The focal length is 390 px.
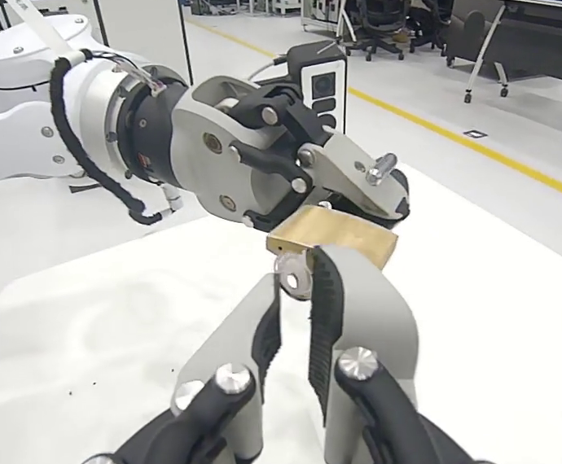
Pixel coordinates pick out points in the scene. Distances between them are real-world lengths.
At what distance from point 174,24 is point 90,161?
2165mm

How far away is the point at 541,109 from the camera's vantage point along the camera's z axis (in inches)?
107.73

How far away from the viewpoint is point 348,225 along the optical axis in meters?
0.167

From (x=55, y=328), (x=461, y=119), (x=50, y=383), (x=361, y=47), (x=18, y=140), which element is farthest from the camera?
(x=361, y=47)

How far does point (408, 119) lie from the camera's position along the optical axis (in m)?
2.764

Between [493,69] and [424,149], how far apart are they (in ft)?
5.881

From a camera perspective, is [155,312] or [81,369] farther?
[155,312]

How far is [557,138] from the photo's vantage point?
2.351 m

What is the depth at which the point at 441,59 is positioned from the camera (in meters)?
4.048

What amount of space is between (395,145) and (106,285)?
88.63 inches

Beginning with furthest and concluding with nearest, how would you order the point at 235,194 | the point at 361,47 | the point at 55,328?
the point at 361,47 → the point at 55,328 → the point at 235,194

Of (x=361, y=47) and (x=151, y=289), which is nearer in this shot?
(x=151, y=289)

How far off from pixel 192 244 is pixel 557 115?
3012 millimetres

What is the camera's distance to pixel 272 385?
1.072 ft

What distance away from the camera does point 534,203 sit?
5.885ft

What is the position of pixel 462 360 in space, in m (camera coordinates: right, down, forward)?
(0.162, 0.113, 0.333)

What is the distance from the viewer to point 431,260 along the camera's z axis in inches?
17.44

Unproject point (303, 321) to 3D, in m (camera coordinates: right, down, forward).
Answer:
(0.025, 0.090, 0.383)

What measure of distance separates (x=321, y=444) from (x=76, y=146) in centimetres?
26.8

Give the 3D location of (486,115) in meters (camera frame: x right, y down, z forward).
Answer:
(1.417, -0.798, 2.737)

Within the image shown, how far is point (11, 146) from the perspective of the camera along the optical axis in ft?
0.800

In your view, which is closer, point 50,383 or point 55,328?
point 50,383

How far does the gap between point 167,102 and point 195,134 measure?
0.037 m
